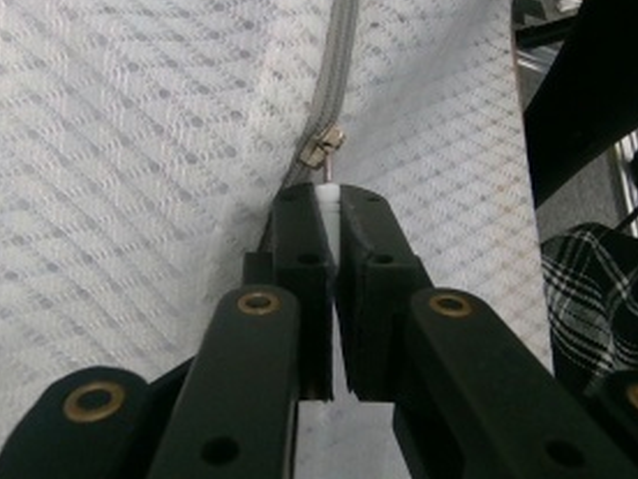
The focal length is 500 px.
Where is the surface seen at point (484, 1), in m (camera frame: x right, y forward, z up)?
(0.056, 0.173, 0.081)

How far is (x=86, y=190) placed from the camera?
13.1 cm

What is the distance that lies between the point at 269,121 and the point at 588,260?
205mm

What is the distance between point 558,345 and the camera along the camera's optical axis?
24.6cm

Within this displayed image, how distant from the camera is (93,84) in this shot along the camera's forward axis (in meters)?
0.133

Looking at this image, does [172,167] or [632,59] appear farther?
[632,59]

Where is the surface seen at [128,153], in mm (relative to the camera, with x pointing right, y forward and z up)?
(-52, 134, 23)

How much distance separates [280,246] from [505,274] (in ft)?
0.363

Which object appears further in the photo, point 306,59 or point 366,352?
point 306,59

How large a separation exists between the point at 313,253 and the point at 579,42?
29.0cm

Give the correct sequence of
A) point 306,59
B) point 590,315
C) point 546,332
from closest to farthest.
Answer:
point 306,59, point 546,332, point 590,315

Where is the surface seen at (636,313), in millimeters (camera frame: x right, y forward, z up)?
(166, 271, -39)

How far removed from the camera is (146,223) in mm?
134

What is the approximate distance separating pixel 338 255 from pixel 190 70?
0.072 m

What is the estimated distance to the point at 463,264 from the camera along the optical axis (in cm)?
17.3

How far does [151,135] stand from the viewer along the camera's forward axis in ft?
0.443

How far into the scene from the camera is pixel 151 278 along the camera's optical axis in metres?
0.134

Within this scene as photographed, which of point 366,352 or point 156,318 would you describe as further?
point 156,318

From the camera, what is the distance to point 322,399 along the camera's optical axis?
8.9 cm

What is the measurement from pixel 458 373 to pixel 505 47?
16.1 cm

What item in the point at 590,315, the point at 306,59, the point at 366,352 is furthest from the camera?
the point at 590,315

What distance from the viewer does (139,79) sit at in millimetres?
135

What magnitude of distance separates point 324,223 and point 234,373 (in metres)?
0.057
